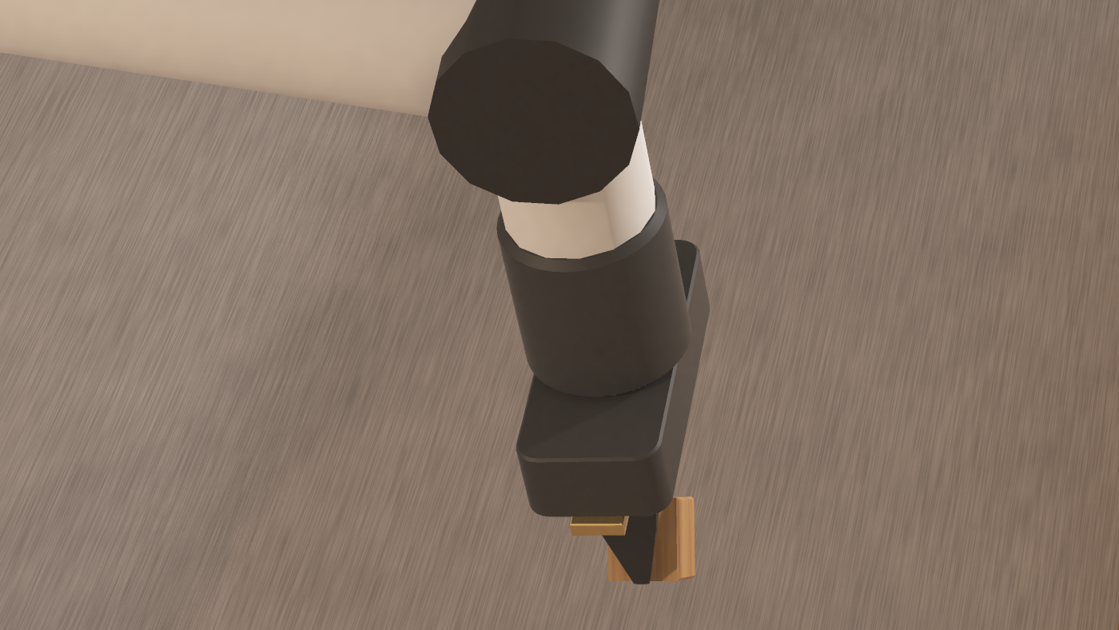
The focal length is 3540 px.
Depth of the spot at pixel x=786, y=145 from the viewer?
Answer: 1.91 meters
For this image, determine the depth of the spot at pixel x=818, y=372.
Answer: 1.78 meters
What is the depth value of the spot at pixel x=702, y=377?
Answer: 1.78 meters
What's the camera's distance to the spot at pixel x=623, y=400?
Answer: 1.29 meters
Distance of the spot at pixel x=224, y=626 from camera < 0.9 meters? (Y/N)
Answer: N
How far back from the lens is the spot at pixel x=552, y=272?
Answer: 1.25 meters
